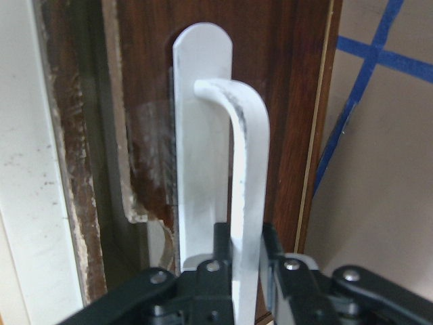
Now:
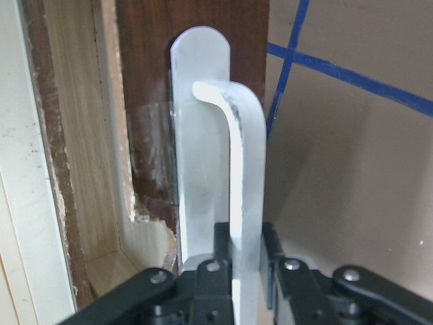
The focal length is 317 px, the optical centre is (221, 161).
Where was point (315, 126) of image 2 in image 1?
[403, 147]
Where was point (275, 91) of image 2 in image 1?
[347, 99]
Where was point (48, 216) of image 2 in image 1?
[65, 265]
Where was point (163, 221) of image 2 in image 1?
moved
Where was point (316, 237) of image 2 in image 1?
hidden
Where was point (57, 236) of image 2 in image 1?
[75, 289]
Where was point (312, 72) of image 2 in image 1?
[405, 77]
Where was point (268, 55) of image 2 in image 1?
[340, 53]
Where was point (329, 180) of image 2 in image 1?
[417, 216]
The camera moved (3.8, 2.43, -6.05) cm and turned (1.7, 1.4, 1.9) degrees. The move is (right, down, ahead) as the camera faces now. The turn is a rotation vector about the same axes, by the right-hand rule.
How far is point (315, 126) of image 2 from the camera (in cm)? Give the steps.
Same point in image 1: (403, 147)
Lens distortion: small
With the camera's turn undone = (403, 147) rotated by (-1.7, -1.4, -1.9) degrees = (392, 151)
Parallax in x = 392 − 315 = 77 px
Pixels from centre = 392 − 221 = 171 px
Depth = (focal length × move right − pixels from centre × move ahead) / parallax = (317 × 3.8 − 171 × (-6.05)) / 77 = (1204.6 − (-1034.55)) / 77 = 2239.15 / 77 = 29.1 cm
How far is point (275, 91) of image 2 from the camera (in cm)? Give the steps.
Same point in image 1: (347, 99)
Lens distortion: small
With the camera's turn undone = (347, 99) rotated by (-1.7, -1.4, -1.9) degrees = (336, 105)
Parallax in x = 336 − 275 = 61 px
Pixels from centre = 336 − 221 = 115 px
Depth = (focal length × move right − pixels from centre × move ahead) / parallax = (317 × 3.8 − 115 × (-6.05)) / 61 = (1204.6 − (-695.75)) / 61 = 1900.35 / 61 = 31.2 cm
